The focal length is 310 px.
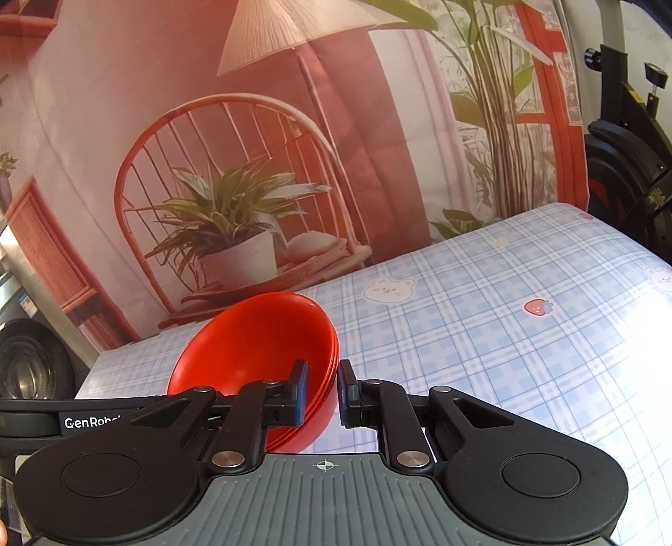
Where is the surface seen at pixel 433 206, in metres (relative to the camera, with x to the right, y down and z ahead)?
(0.188, -0.148, 0.508)

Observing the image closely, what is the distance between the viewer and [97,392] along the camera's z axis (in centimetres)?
43.0

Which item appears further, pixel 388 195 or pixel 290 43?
pixel 388 195

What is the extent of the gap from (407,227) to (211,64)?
425mm

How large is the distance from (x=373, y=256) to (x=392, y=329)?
274mm

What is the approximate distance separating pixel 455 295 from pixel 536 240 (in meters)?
0.15

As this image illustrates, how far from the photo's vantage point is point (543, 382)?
0.644ft

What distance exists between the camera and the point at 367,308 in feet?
1.17

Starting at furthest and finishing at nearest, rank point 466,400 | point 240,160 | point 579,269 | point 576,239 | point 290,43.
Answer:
point 240,160 → point 290,43 → point 576,239 → point 579,269 → point 466,400

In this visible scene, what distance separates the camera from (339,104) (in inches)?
15.99

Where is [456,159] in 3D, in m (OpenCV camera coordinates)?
(0.220, -0.221, 0.458)

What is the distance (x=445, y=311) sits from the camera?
304mm

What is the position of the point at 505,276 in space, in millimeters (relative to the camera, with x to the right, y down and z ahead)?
(201, -16, 308)

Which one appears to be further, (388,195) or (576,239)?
(388,195)

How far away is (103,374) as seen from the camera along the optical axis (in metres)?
0.47

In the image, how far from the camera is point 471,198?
19.58 inches

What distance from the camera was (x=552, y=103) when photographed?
37.6 centimetres

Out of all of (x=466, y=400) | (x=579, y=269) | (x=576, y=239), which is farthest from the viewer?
(x=576, y=239)

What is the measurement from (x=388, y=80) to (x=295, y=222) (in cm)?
27.9

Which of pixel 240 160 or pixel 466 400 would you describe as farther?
pixel 240 160

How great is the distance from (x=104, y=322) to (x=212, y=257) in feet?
1.16

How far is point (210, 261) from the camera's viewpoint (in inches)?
21.23

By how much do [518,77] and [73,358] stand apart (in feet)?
5.96
